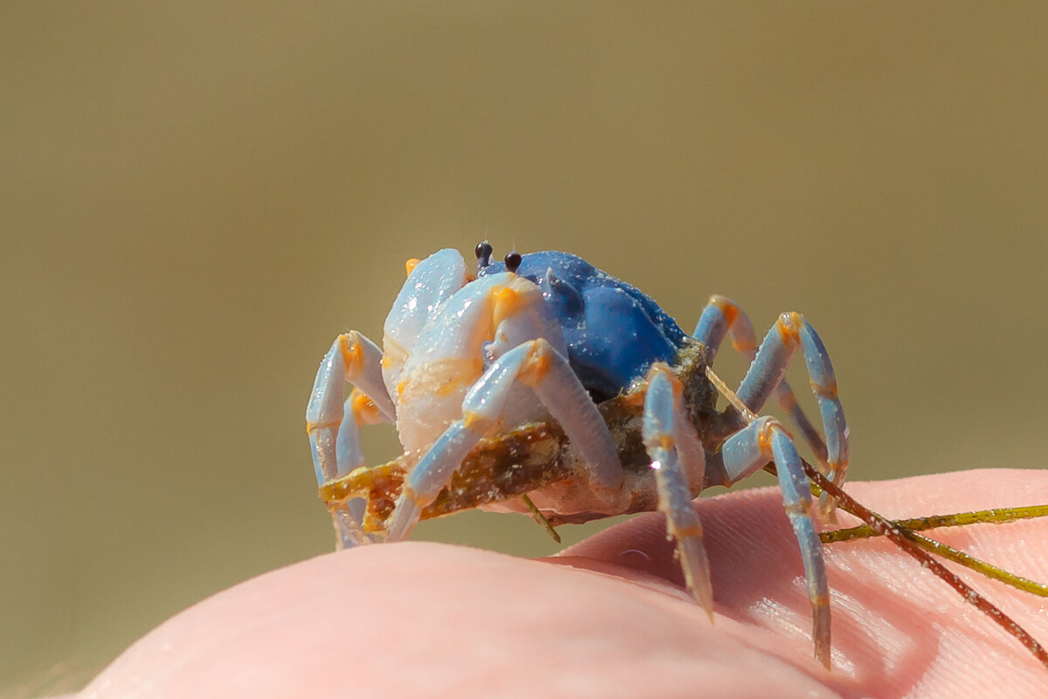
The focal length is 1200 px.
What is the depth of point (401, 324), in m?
0.053
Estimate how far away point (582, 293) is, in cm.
5.5
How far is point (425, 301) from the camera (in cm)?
5.3
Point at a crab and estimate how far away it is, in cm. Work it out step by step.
Position in the image: (566, 409)
Edge pixels: (314, 384), (847, 438)
Span in the image = √((847 − 314)² + (438 − 384)²) = 536 px
Real span ≈ 2.3 cm
Depth = focal length × real span / span in the image = 1200 × 2.3 / 536 = 5.1 cm
